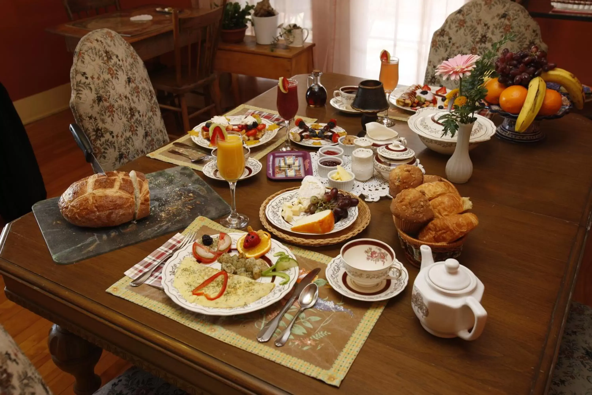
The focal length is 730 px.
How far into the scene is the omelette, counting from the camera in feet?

4.7 ft

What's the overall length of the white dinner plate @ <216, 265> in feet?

0.9 ft

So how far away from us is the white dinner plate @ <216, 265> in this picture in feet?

4.9 ft

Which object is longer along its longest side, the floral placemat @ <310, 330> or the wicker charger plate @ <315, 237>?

the floral placemat

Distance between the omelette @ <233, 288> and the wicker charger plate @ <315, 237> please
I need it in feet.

0.9 ft

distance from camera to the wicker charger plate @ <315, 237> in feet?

5.3 ft

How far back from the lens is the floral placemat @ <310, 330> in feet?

4.4 ft

